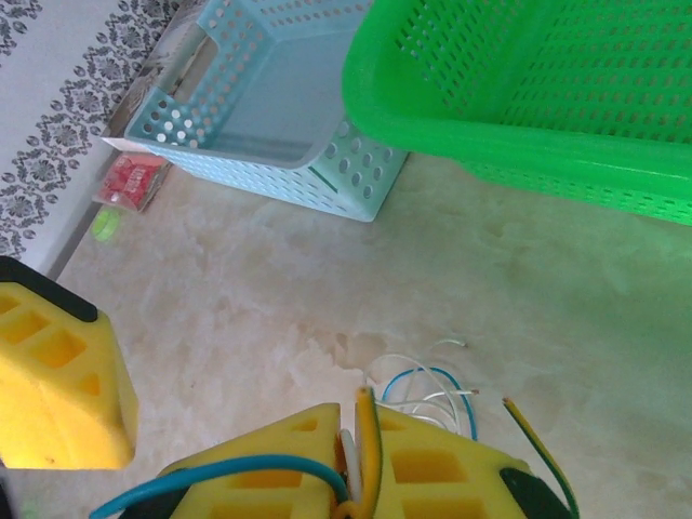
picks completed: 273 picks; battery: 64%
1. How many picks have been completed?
273 picks have been completed.
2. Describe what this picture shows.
Yellow gripper fingers holding some wires are seen above a marbled surface, with more loose wires, two plastic baskets and a small red packet nearby.
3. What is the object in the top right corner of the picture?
A green plastic basket
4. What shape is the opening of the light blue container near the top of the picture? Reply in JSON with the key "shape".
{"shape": "rectangular"}
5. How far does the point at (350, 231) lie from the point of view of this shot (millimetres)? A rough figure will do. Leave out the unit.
310
